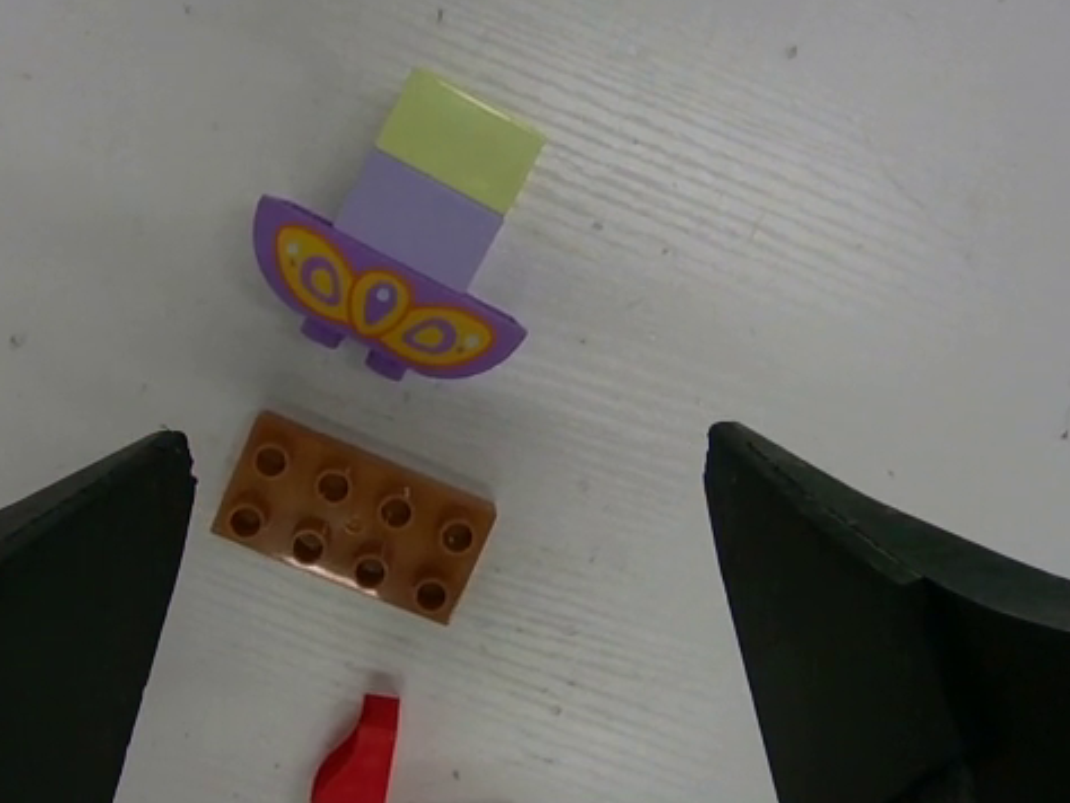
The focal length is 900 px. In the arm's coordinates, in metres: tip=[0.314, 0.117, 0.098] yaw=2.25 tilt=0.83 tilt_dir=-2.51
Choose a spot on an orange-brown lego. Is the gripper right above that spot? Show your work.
Orange-brown lego: at (355, 517)
Going straight down, the gripper lands at: (442, 393)
Gap right in the picture ≈ -0.021 m
Gap up in the picture ≈ -0.029 m
Picture right, in the arm's axes = (cos(yaw), sin(yaw)) = (cos(2.25), sin(2.25)) = (-0.628, 0.778)
Picture up, in the arm's axes = (-sin(yaw), cos(yaw)) = (-0.778, -0.628)
Move = gap right × picture right + gap up × picture up = -0.021 × (-0.628, 0.778) + (-0.029) × (-0.778, -0.628) = (0.036, 0.002) m
Target = tip + move = (0.314, 0.117) + (0.036, 0.002) = (0.350, 0.119) m
Length of the move = √(0.036² + 0.002²) = 0.036 m
Lined up (within 0.02 m)? 0.036 ≥ 0.02, so no
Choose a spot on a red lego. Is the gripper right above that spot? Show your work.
Red lego: at (351, 772)
Going straight down, the gripper lands at: (442, 393)
Gap right in the picture ≈ -0.024 m
Gap up in the picture ≈ -0.093 m
Picture right, in the arm's axes = (cos(yaw), sin(yaw)) = (cos(2.25), sin(2.25)) = (-0.628, 0.778)
Picture up, in the arm's axes = (-sin(yaw), cos(yaw)) = (-0.778, -0.628)
Move = gap right × picture right + gap up × picture up = -0.024 × (-0.628, 0.778) + (-0.093) × (-0.778, -0.628) = (0.087, 0.040) m
Target = tip + move = (0.314, 0.117) + (0.087, 0.040) = (0.401, 0.157) m
Length of the move = √(0.087² + 0.040²) = 0.096 m
Lined up (within 0.02 m)? 0.096 ≥ 0.02, so no
